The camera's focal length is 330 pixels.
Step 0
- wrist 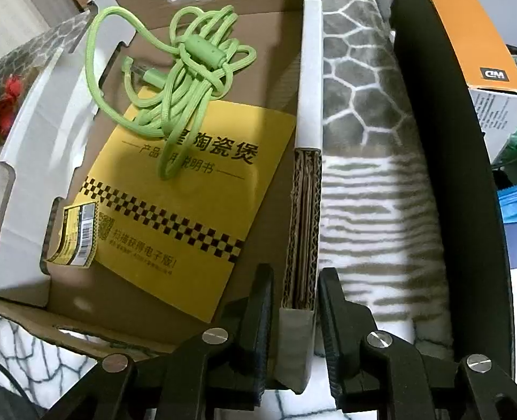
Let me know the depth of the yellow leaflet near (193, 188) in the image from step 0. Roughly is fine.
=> 0.18 metres
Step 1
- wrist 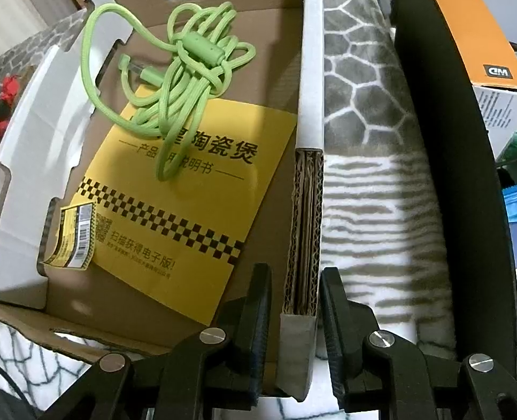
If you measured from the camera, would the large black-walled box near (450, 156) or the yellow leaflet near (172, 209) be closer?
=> the large black-walled box
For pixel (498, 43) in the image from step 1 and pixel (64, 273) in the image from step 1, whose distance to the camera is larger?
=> pixel (64, 273) in the image from step 1
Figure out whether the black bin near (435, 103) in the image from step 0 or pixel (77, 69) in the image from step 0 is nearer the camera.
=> the black bin near (435, 103) in the image from step 0
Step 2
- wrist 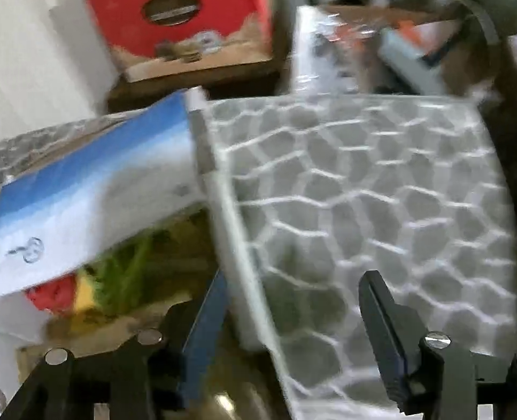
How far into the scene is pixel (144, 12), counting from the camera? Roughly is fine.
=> 0.51 metres
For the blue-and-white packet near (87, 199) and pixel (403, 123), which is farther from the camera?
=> pixel (403, 123)
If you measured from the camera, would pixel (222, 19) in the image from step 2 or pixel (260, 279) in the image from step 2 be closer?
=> pixel (260, 279) in the image from step 2
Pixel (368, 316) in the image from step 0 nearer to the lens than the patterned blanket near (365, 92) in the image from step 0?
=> yes
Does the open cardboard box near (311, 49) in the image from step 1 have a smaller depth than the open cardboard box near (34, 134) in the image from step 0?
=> yes
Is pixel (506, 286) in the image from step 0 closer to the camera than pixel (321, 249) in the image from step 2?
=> yes
